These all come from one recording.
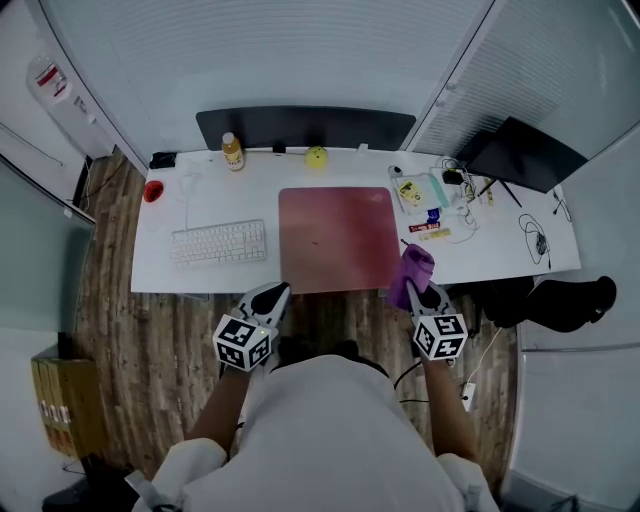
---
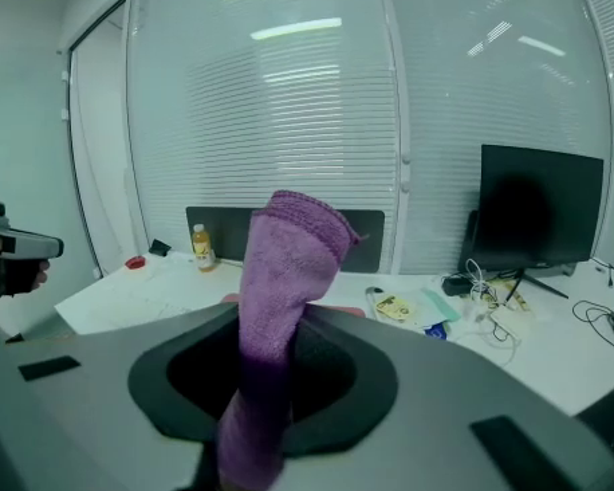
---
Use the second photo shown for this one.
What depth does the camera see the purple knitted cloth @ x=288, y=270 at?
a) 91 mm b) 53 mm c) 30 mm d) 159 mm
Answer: a
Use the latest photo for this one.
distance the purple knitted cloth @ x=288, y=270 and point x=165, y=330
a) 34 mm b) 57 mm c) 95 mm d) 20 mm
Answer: b
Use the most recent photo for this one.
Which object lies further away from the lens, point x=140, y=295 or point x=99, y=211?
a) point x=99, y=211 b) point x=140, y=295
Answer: a
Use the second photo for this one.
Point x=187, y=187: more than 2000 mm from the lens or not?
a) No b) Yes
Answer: a
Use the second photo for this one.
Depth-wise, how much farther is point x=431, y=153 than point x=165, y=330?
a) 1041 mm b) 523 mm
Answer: b
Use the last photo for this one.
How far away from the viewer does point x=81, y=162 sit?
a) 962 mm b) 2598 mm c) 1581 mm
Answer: a
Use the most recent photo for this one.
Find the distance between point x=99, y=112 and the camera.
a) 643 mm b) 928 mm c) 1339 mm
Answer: b
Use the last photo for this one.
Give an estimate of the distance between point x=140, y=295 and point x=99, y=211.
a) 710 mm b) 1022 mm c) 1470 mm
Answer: c
